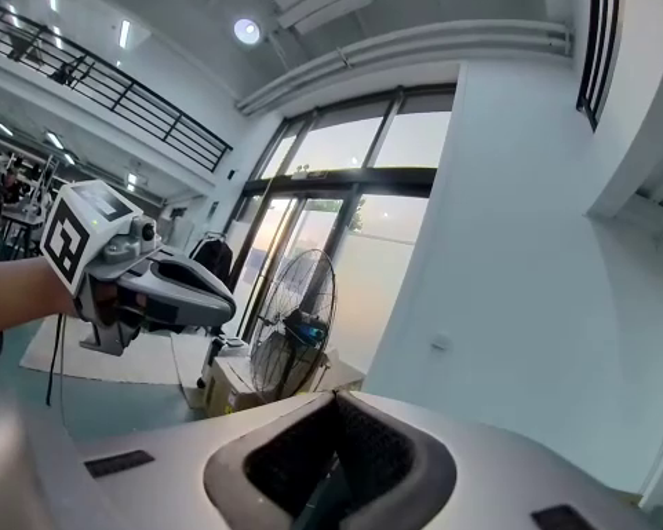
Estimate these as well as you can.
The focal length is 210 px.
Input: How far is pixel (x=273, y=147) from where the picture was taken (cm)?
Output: 372.7
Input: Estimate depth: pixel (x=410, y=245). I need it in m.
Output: 1.811
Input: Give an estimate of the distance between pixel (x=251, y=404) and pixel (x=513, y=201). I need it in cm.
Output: 223.8
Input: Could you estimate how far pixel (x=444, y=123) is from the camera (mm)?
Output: 2017
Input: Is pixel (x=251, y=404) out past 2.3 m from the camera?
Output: no
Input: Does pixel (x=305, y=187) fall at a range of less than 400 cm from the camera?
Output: yes
